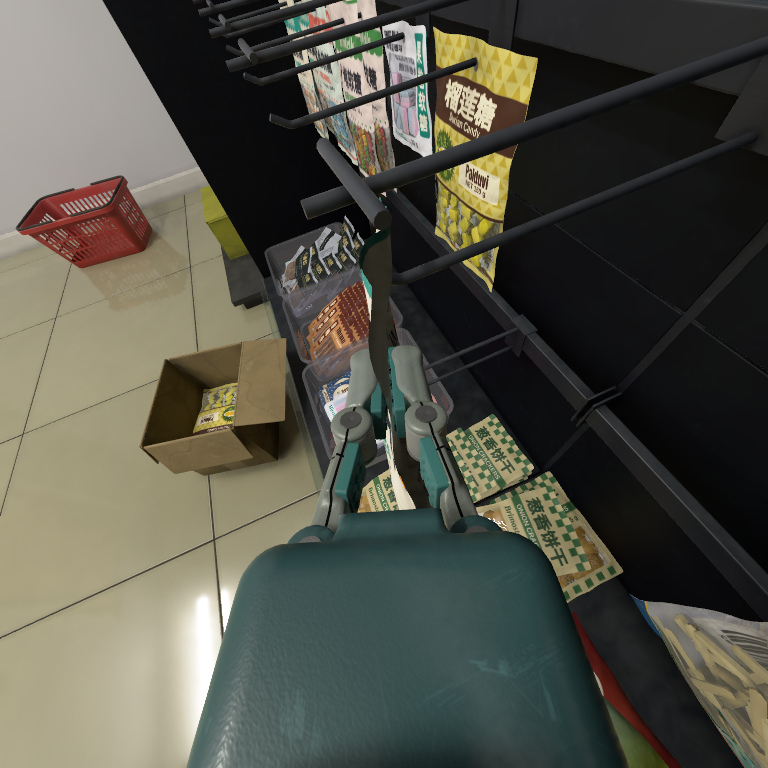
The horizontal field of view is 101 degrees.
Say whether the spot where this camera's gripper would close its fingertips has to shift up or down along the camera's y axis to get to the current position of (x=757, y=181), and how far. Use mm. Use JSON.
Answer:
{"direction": "up", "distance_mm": 120}

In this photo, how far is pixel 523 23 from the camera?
0.25m

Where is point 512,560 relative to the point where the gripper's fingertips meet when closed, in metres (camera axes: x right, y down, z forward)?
(0.020, 0.031, -0.068)

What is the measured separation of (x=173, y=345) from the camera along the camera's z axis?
1161 mm

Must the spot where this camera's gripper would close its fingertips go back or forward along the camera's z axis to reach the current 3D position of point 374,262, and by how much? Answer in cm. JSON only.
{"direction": "back", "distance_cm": 2.9}

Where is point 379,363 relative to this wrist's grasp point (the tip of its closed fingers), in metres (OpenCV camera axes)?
(-0.003, -0.004, -0.036)

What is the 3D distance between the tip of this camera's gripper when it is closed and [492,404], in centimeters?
63.8

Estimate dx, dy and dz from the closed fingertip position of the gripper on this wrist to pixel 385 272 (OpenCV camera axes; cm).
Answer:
(-0.1, -3.4, -1.9)

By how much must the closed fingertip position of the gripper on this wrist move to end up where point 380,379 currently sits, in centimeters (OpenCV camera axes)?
(-0.2, 0.0, -3.8)

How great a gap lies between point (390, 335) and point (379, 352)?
0.07 meters

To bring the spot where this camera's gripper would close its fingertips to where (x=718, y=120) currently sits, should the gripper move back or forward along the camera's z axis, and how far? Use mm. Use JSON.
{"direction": "forward", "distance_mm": 74}

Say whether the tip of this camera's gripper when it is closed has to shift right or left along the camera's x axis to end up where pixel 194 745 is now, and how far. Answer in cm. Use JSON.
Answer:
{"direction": "left", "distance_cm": 2.7}

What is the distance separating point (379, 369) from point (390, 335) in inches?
2.94

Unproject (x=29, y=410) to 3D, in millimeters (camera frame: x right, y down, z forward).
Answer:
(-1236, 92, 1097)

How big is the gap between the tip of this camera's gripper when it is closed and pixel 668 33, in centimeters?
25.2

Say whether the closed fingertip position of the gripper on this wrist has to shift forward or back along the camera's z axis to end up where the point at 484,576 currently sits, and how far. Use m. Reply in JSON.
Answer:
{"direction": "back", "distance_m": 0.069}

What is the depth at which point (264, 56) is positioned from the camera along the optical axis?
0.22 meters

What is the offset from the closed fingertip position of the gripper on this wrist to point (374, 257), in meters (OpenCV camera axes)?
(-0.004, -0.035, -0.029)

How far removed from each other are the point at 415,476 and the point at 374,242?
0.09m

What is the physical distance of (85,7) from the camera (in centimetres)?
125.7
